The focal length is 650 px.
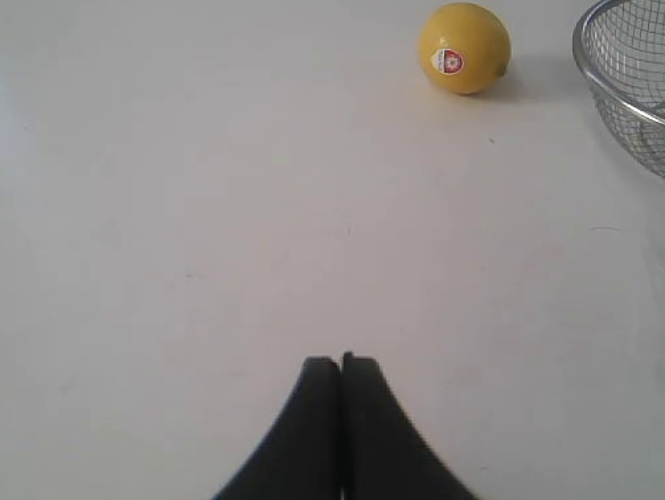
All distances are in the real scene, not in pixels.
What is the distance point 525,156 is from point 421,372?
175mm

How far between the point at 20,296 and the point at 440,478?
285 mm

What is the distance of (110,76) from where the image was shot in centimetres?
48.3

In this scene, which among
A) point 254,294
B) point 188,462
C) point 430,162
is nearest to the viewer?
point 188,462

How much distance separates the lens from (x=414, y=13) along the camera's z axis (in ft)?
1.80

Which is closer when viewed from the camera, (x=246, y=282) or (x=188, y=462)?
(x=188, y=462)

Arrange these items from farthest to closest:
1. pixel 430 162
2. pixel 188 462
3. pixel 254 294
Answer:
pixel 430 162
pixel 254 294
pixel 188 462

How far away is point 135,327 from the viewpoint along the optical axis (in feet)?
0.97

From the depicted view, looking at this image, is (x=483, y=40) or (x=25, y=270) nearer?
(x=25, y=270)

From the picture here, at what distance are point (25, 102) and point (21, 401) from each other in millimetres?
264

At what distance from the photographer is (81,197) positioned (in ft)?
1.22

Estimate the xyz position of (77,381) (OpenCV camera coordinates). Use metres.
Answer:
(-0.107, 0.055, 0.275)

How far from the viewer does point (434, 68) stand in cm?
42.5

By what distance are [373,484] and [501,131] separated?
14.27 inches

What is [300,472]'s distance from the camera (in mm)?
80

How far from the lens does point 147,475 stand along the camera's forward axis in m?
0.24

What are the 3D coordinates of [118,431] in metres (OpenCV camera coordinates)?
(-0.083, 0.071, 0.257)

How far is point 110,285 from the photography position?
318 millimetres

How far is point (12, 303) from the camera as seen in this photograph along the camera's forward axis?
311 millimetres

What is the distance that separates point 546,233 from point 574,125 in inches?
4.45

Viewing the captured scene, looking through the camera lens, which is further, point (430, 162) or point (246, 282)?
point (430, 162)

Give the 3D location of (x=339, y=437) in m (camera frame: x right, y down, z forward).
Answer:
(0.001, 0.026, 0.091)

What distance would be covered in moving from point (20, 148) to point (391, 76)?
0.26m
